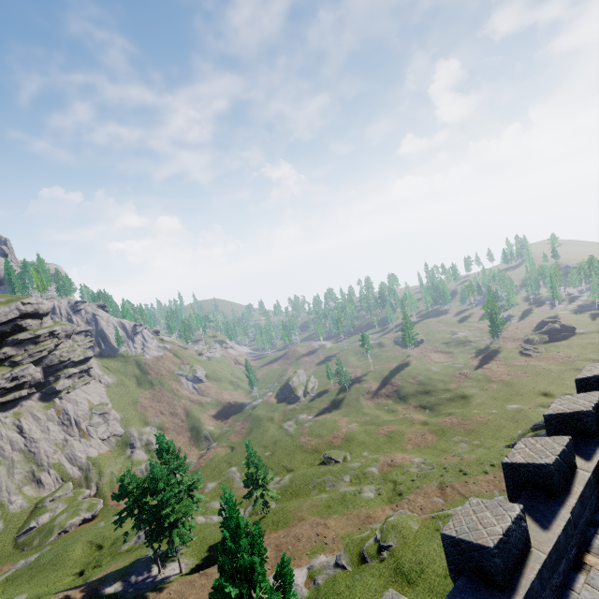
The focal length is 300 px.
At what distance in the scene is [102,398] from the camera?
2980 inches

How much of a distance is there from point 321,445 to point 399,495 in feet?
80.3

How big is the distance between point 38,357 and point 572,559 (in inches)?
3443

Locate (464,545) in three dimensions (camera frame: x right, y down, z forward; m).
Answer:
(3.44, 5.11, 6.23)

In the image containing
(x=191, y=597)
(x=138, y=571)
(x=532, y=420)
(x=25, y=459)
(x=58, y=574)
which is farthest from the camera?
(x=25, y=459)

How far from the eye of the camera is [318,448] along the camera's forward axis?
196 feet

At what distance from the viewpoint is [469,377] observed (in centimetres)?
7200

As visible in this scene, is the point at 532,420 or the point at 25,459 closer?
the point at 532,420

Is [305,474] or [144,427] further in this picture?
[144,427]

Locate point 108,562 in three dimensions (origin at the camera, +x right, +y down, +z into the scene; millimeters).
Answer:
(-25622, 35270, 40094)

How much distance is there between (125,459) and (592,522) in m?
81.5

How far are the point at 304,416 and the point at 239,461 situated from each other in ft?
63.8

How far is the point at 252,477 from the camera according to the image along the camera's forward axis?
1512 inches

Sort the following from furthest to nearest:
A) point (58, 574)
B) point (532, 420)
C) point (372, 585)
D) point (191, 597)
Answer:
point (532, 420) → point (58, 574) → point (191, 597) → point (372, 585)

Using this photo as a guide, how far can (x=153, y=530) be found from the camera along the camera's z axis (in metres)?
32.0

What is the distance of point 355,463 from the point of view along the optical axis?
48.9m

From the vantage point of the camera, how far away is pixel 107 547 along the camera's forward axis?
43.0 meters

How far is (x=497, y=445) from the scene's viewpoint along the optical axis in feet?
152

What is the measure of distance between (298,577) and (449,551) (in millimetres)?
28877

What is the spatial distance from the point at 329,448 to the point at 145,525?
3602cm

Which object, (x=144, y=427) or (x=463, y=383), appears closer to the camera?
(x=463, y=383)

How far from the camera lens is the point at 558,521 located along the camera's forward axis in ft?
22.3

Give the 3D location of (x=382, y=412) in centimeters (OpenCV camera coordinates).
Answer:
(1995, 2716, 7212)
